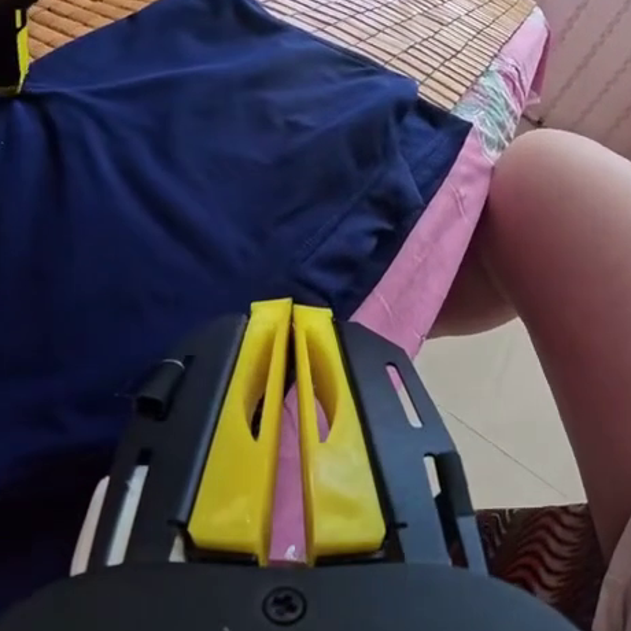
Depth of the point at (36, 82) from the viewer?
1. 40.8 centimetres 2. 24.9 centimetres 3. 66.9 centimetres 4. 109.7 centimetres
2
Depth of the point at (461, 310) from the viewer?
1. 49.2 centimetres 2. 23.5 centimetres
1
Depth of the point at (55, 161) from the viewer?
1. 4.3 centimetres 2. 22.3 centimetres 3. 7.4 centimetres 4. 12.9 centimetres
2
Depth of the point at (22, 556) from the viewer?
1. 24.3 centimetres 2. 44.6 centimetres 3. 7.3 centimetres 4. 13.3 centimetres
4
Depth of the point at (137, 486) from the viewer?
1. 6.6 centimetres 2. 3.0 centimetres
1
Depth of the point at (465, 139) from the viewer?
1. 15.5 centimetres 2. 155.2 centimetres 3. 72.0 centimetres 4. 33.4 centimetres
4
